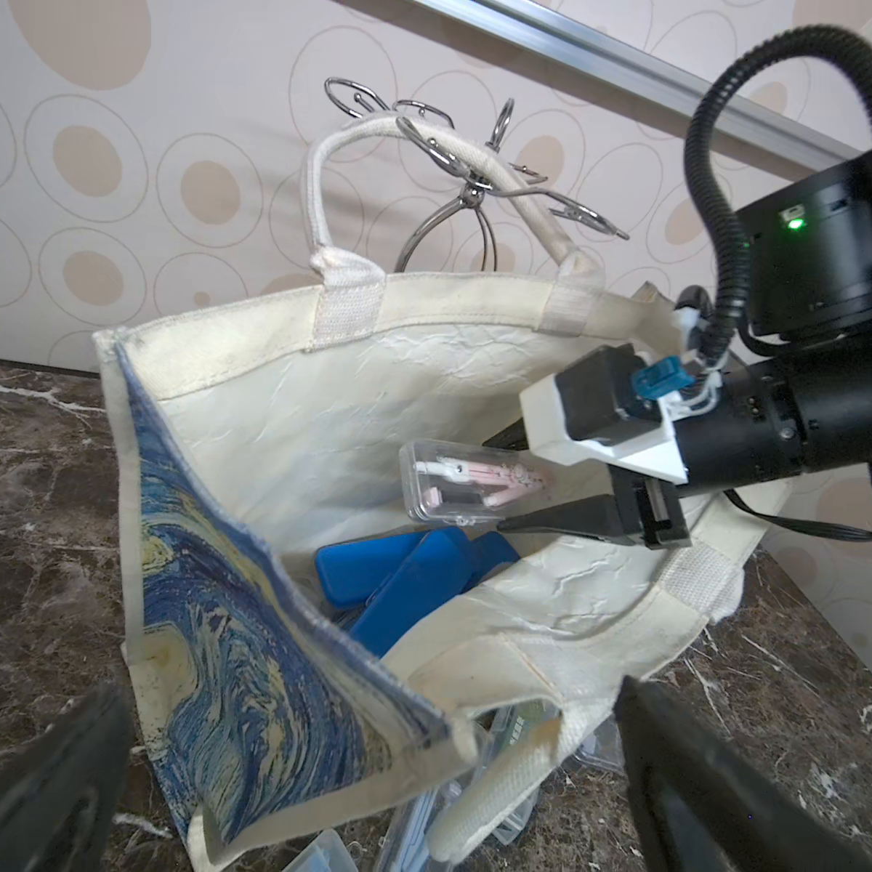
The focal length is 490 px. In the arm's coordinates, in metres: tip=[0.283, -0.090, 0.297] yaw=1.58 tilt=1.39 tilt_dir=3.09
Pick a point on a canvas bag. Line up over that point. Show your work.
Canvas bag: pixel (360, 392)
Where the gripper would land: below the image
Gap right in the image ≈ 0.011 m
Gap up in the image ≈ 0.194 m
Image right, in the arm's axes = (cos(yaw), sin(yaw)) = (cos(1.58), sin(1.58)) = (-0.009, 1.000)
Image up, in the arm's axes = (-sin(yaw), cos(yaw)) = (-1.000, -0.009)
Move = gap right · image right + gap up · image up = 0.011 · (-0.009, 1.000) + 0.194 · (-1.000, -0.009) = (-0.194, 0.009) m
Target = tip + move = (0.283, -0.090) + (-0.194, 0.009) = (0.089, -0.081) m
Length of the move = √((-0.194)² + 0.009²) = 0.194 m
Already lined up (within 0.02 m)? 0.194 ≥ 0.02, so no
